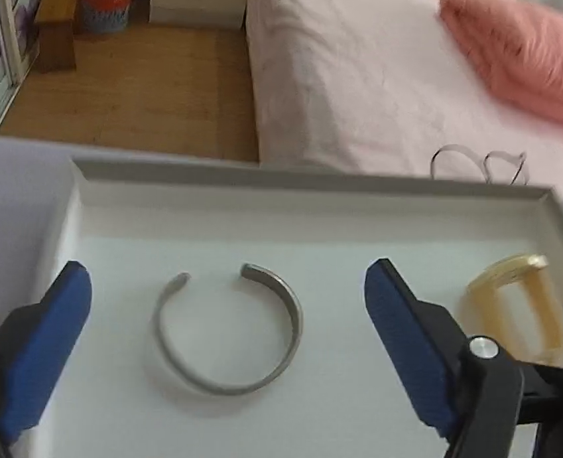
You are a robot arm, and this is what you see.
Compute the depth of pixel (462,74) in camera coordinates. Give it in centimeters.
106.2
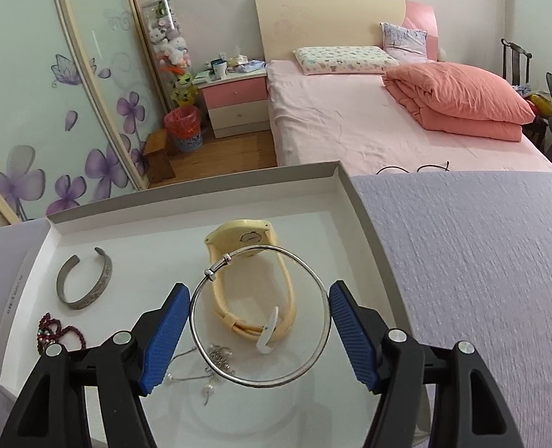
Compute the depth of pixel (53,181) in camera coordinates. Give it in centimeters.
73.4
